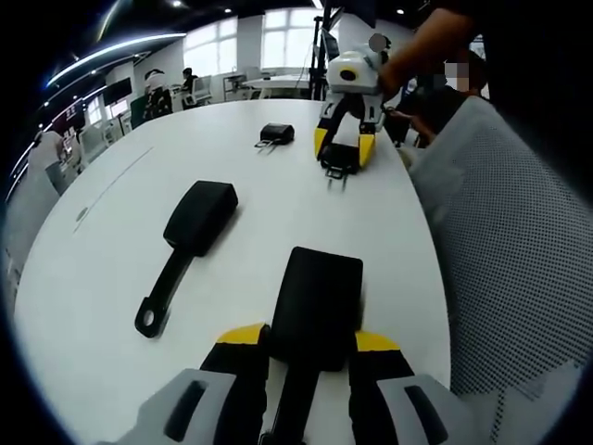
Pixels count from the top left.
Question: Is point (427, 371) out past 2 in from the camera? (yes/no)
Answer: yes

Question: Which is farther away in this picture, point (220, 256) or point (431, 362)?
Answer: point (220, 256)

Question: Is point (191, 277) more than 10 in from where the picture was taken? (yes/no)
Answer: no

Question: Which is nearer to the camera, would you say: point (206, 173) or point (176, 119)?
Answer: point (206, 173)

